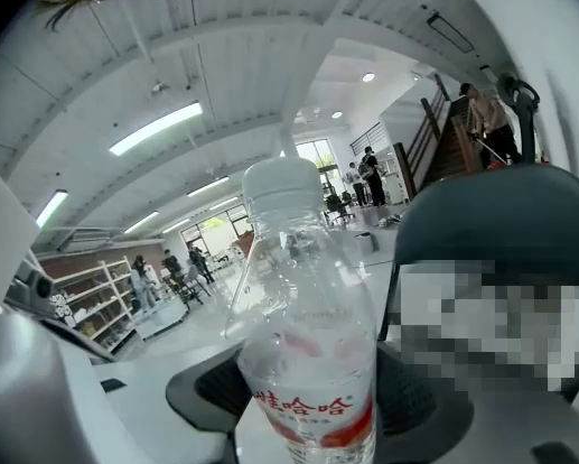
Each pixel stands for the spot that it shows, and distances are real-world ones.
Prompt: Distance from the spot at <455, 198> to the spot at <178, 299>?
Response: ~3.67 m.

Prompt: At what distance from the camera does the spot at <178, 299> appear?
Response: ~2.71 m.

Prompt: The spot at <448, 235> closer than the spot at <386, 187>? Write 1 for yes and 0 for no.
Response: 1

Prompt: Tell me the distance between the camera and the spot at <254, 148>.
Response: ~3.82 m.

